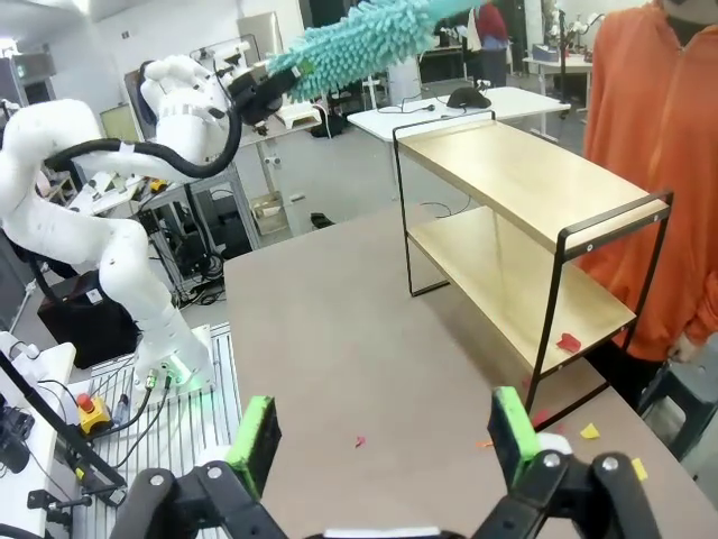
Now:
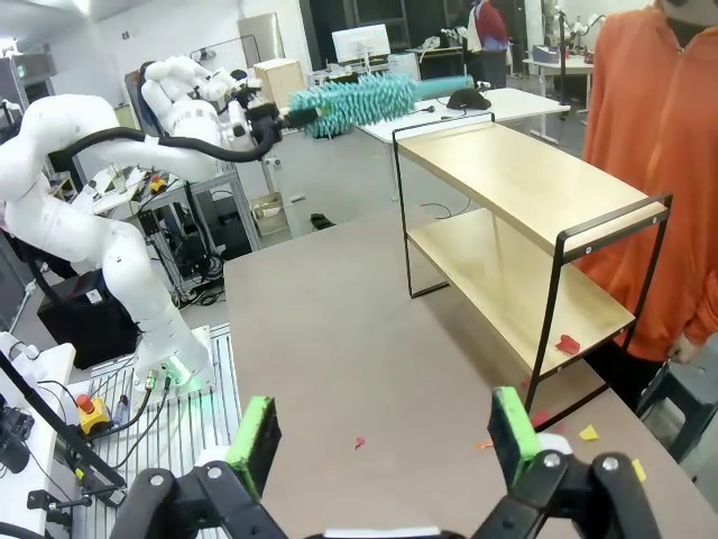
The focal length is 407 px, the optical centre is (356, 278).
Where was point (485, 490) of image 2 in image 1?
[485, 490]
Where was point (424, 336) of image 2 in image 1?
[425, 334]
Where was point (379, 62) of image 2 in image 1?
hidden
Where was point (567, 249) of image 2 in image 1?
[568, 247]
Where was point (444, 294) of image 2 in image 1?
[445, 293]
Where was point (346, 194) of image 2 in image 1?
[346, 193]
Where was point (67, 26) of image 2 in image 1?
[67, 26]
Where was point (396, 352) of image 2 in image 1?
[397, 350]
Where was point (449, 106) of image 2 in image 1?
[449, 104]
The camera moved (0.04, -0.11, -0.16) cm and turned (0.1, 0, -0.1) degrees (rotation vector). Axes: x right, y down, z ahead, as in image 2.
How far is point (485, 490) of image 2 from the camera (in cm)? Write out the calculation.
Same point in image 1: (485, 490)
Lens distortion: too large to triangulate
Depth by eye ≈ 49.9 cm
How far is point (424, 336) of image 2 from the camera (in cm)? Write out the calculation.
Same point in image 1: (425, 334)
Lens distortion: small
Corrected for the turn = (425, 334) rotated by (-0.1, 0, 0.1) degrees = (425, 335)
Parallax in x = 425 − 424 = 1 px, too small to triangulate
Depth by eye ≈ 76.2 cm
